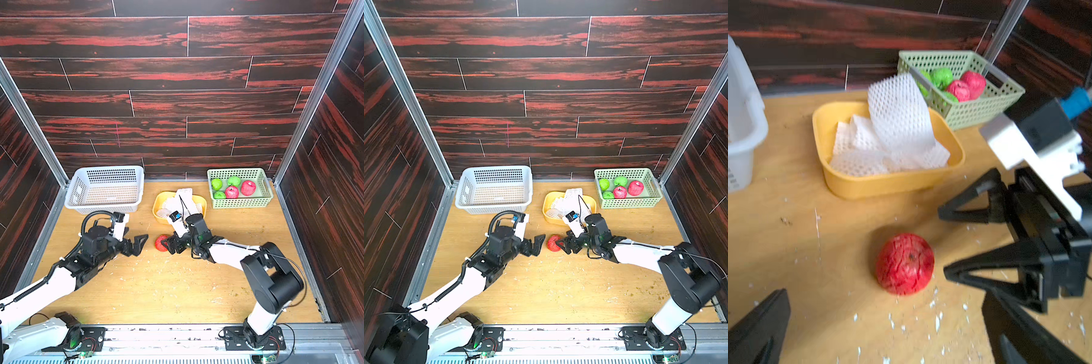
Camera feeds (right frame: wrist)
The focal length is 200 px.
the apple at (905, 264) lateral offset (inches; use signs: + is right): 1
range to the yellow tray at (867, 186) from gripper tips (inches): 8
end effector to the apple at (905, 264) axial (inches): 4
